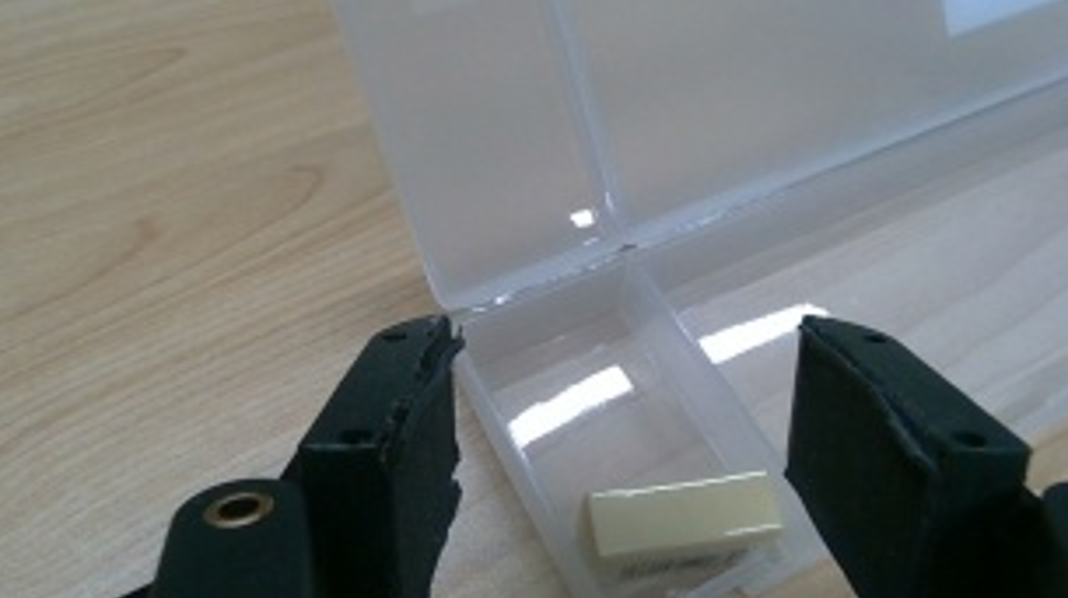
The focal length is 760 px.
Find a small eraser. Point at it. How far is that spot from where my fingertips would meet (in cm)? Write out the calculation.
Where the fingertips would meet: at (614, 383), depth ≈ 11.4 cm
Small eraser: at (712, 515), depth ≈ 14.5 cm
Ahead = object depth − fingertip depth = 14.5 − 11.4 = 3.1 cm
Right of the fingertips ≈ 2.1 cm
Down from the fingertips ≈ 2.7 cm
Distance = √(ahead² + right² + down²) = √(3.1² + 2.1² + 2.7²) = 4.6 cm
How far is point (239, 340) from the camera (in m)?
0.168
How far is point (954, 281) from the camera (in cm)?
19.0
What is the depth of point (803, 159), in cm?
18.3
